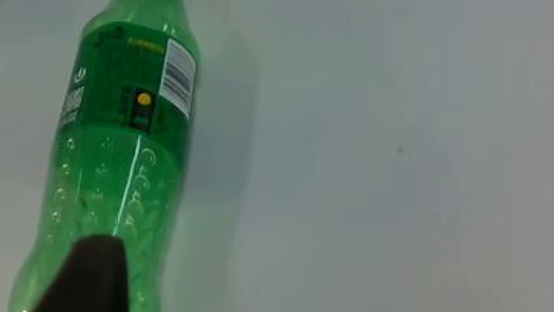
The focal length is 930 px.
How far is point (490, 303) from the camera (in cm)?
40.7
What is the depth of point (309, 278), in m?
0.42
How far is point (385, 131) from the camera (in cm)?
46.6
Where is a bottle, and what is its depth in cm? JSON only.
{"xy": [120, 139], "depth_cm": 40.1}
